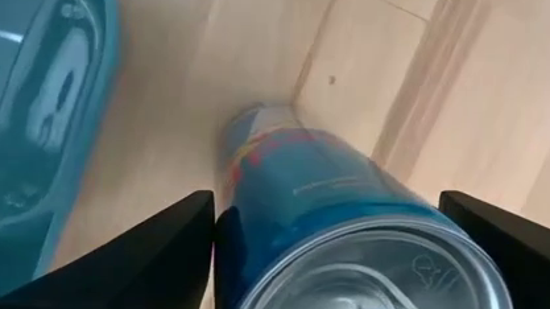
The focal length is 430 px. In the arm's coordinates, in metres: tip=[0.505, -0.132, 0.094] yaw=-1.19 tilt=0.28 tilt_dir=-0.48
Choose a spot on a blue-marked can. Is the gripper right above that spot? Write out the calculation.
Blue-marked can: at (362, 289)
Going straight down, the gripper lands at: (336, 212)
Offset right in the image ≈ -0.007 m, ignoring height (the point only appears right of the landing spot because of the viewpoint)
Offset up in the image ≈ -0.001 m
Image right, in the arm's axes = (cos(yaw), sin(yaw)) = (cos(-1.19), sin(-1.19)) = (0.372, -0.928)
Image up, in the arm's axes = (-sin(yaw), cos(yaw)) = (0.928, 0.372)
Move = offset right × image right + offset up × image up = -0.007 × (0.372, -0.928) + (-0.001) × (0.928, 0.372) = (-0.004, 0.006) m
New position = tip + move = (0.505, -0.132) + (-0.004, 0.006) = (0.501, -0.126) m
Distance to move = √((-0.004)² + 0.006²) = 0.007 m
Lined up (within 0.02 m)? 0.007 < 0.02, so yes
